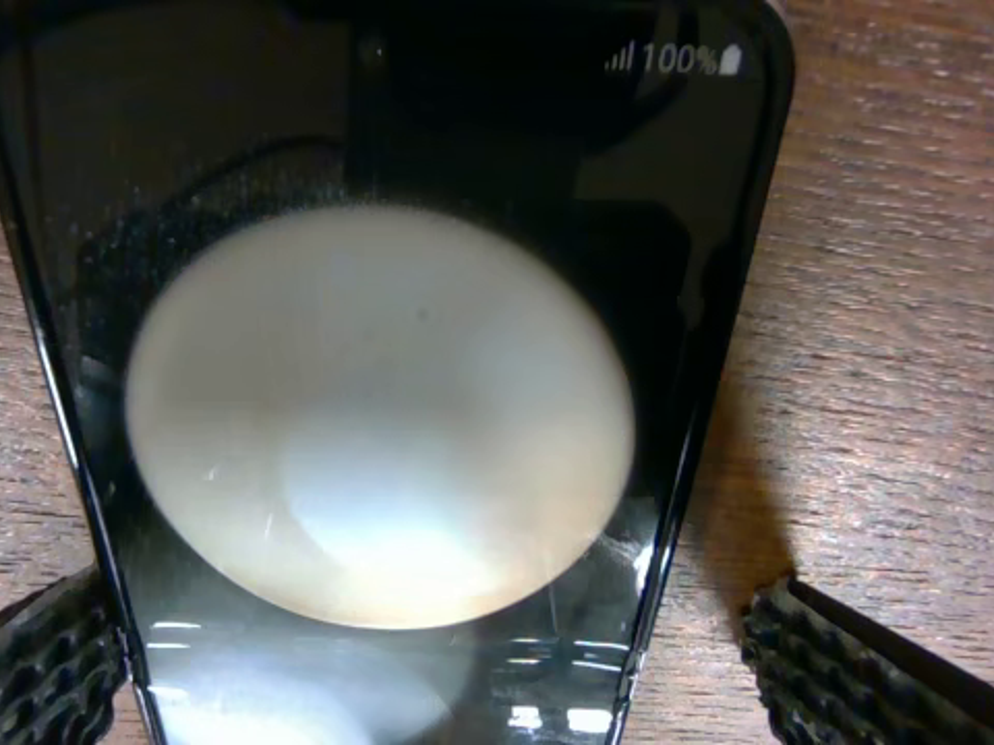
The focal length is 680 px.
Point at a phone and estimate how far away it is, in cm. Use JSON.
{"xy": [564, 123], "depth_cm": 6.7}
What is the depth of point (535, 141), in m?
0.07
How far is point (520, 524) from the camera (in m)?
0.08
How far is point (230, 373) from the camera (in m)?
0.07
